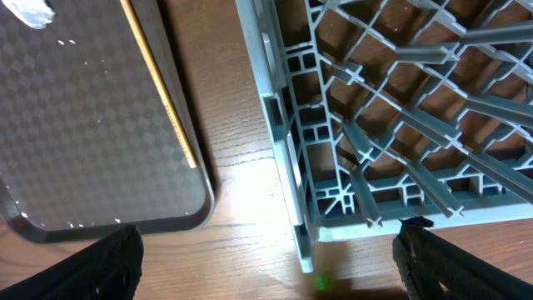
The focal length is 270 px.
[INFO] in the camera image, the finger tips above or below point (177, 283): above
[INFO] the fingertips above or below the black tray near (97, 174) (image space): below
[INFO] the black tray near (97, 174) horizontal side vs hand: left
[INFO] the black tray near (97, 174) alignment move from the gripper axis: left: 203 millimeters and down: 92 millimeters
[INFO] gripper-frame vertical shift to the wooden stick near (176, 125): down: 25 millimeters
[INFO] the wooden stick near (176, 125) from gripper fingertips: 222 millimeters
